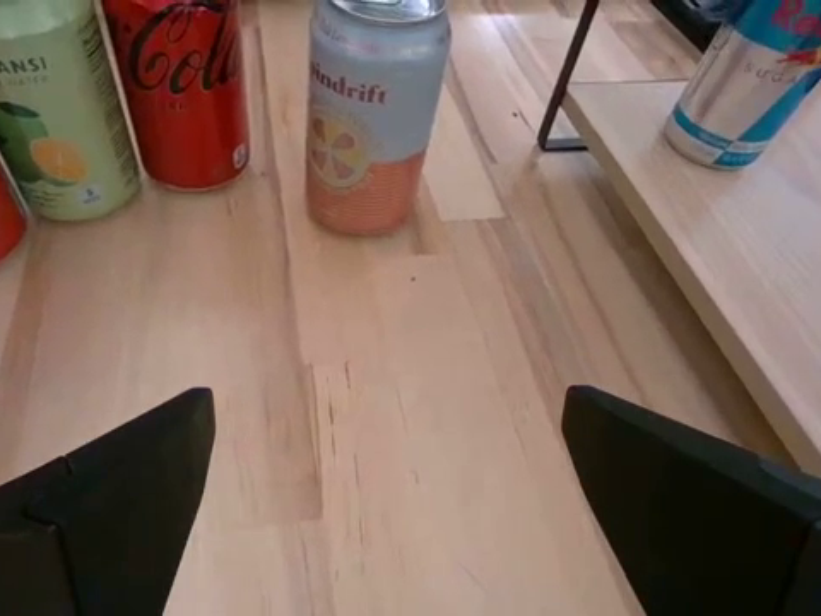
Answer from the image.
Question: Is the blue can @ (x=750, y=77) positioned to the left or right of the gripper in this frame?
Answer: right

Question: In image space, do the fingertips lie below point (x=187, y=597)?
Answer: No

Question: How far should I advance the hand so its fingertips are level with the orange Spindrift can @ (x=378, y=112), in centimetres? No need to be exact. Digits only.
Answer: 17

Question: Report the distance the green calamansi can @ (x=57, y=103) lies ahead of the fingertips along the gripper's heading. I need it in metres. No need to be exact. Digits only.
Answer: 0.17

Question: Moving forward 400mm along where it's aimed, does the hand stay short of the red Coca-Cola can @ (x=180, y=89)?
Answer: No

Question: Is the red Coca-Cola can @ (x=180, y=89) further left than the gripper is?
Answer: Yes

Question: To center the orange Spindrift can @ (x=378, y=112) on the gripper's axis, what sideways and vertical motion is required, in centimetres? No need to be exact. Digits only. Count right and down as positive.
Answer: (1, -5)

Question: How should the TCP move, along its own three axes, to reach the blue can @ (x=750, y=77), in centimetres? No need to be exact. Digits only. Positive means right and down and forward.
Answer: (19, -7, 21)

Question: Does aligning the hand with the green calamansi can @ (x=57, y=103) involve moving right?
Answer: No

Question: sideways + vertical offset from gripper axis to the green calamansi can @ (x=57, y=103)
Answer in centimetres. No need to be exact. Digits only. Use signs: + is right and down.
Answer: (-14, -6)

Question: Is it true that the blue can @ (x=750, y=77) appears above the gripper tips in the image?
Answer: Yes

